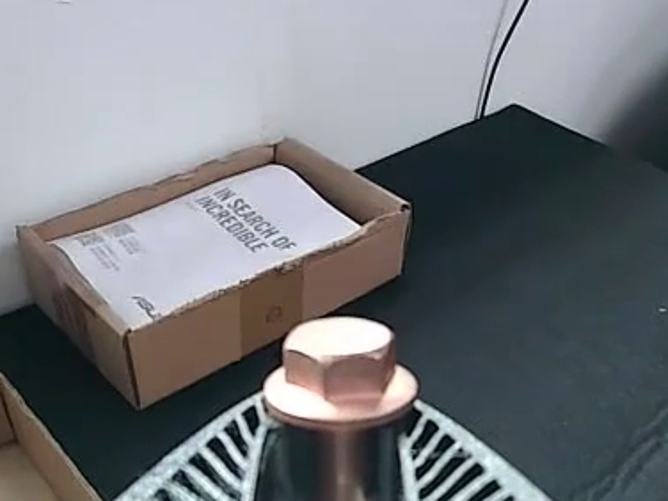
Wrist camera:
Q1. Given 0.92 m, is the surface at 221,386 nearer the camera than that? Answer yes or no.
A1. Yes

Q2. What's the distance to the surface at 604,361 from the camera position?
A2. The camera is 47.9 cm from the surface at 604,361.

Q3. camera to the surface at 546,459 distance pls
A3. Close to 40.7 cm.

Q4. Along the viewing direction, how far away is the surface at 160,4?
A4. Approximately 47.8 cm.

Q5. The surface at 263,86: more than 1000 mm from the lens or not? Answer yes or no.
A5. No

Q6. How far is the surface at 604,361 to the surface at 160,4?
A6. 33.4 cm

